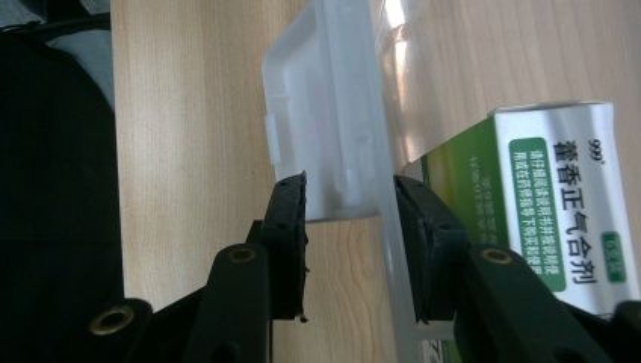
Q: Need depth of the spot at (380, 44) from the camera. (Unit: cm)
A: About 18.3 centimetres
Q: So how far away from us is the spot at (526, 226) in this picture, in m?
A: About 0.076 metres
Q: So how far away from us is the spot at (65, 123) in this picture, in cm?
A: About 23.8 centimetres
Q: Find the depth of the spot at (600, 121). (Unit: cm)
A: About 7.7 centimetres
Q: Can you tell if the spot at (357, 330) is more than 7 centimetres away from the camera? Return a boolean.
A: True
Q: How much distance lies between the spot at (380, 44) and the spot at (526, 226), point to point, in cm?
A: About 13.8 centimetres
